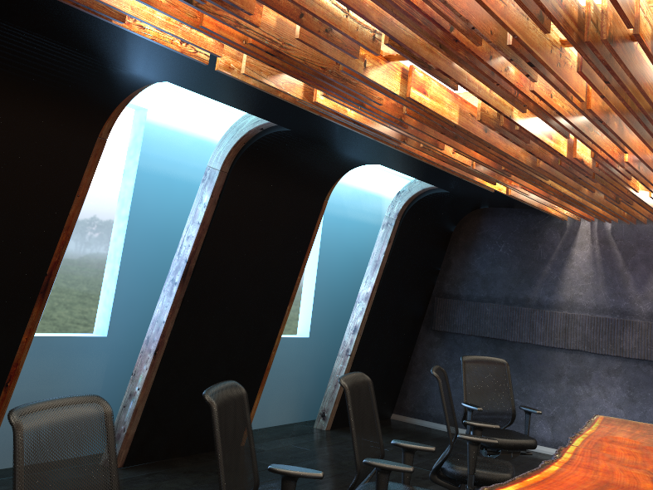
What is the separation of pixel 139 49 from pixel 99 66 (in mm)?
603

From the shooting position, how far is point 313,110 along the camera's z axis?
500 cm

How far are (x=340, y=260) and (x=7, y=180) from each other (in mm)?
5974

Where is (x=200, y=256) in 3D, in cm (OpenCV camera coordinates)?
(-114, 9, 675)

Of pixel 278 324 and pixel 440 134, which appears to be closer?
pixel 440 134

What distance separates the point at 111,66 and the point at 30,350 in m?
2.91

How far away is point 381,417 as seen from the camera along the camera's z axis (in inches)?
420

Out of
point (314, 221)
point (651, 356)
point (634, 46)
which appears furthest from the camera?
point (651, 356)

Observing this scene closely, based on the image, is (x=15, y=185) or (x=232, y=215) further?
(x=232, y=215)

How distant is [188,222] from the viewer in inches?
265

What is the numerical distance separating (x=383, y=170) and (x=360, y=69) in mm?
7407

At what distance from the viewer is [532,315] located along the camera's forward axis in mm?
9877

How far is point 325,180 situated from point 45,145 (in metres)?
3.25

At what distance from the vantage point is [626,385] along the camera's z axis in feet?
30.1

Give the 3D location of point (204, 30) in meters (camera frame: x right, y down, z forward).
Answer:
(-0.61, -1.05, 3.50)

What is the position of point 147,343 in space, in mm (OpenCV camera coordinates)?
(-1595, 852, 6831)

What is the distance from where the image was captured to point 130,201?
732 cm

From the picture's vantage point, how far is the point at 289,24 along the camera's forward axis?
12.2 ft

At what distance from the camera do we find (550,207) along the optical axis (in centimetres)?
854

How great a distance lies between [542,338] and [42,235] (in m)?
6.67

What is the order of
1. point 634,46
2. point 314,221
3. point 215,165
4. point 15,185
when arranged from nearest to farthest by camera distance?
point 634,46, point 15,185, point 215,165, point 314,221

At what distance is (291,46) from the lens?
3744 mm

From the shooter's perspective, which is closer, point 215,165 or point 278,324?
point 215,165
